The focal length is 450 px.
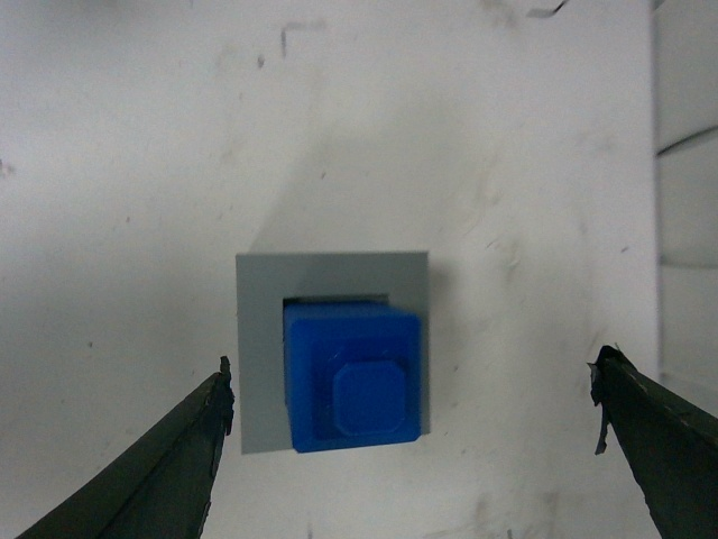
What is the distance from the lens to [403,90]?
292 millimetres

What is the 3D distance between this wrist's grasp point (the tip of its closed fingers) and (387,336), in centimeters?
4.5

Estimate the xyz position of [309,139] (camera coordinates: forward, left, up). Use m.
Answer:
(0.279, 0.031, 0.084)

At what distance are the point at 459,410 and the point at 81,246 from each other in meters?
0.26

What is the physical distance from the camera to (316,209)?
0.919 ft

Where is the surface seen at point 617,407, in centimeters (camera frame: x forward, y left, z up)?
(9.4, -5.5, -2.8)

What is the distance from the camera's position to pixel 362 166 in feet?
0.94

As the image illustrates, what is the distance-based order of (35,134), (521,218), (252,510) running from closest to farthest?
(35,134) < (252,510) < (521,218)

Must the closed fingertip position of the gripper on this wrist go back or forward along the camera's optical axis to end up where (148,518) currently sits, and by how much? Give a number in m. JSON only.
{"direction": "back", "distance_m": 0.031}

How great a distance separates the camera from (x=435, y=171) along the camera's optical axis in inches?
11.64

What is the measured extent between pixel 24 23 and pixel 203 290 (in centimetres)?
17.5

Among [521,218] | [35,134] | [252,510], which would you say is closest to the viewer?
[35,134]

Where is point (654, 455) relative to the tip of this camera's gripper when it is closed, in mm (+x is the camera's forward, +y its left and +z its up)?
(-17, -48, -12)

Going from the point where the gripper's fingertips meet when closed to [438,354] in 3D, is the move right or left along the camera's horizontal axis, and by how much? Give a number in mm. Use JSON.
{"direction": "right", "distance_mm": 45}

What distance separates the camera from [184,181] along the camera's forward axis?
0.863 feet

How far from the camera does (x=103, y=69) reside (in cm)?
25.2

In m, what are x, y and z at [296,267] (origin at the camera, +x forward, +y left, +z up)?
(0.200, 0.028, 0.003)

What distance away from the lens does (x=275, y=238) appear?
0.903 feet

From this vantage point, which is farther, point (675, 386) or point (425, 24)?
point (675, 386)

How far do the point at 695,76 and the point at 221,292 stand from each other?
0.33 metres

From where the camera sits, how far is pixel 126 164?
0.838 ft

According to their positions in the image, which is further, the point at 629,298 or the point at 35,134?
the point at 629,298

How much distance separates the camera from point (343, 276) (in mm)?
203

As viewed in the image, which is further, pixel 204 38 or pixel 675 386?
pixel 675 386

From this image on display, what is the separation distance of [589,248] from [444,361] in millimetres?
135

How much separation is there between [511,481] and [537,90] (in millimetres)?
276

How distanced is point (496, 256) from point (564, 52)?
0.514ft
